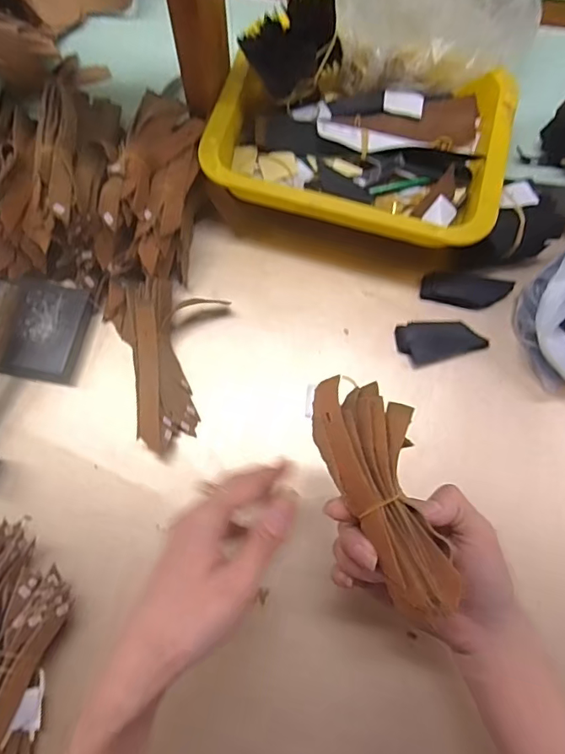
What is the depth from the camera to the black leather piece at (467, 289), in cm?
46.2
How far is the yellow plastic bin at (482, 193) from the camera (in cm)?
46.5
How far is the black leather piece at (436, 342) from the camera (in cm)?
45.7
